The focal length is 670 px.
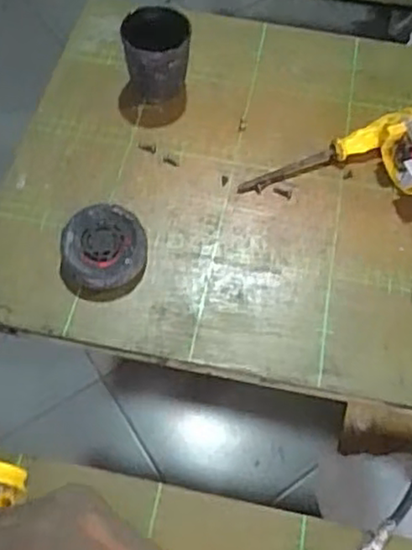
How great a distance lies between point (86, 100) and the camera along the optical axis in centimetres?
65.3

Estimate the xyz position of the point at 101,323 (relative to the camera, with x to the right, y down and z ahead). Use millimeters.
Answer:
(-84, 36, 548)

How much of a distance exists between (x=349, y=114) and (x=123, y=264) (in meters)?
0.271

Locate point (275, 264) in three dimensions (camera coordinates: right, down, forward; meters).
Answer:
(0.060, -0.011, 0.578)

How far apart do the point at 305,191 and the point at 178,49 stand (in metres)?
0.175

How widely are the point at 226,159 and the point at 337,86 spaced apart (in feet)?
0.456

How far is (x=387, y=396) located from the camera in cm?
52.5

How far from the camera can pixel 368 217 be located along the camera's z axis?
601 mm

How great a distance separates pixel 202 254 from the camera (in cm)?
57.9

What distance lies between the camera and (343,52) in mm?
677

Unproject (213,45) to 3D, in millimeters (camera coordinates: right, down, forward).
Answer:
(8, -245, 691)

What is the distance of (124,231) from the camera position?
0.552 metres

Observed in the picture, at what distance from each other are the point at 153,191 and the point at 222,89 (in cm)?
14.2

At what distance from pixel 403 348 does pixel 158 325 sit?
0.643ft

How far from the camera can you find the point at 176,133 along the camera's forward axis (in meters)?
0.639

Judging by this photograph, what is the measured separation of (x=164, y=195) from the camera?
0.606 meters

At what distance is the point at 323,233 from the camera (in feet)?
1.943

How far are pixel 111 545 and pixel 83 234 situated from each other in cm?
33.3
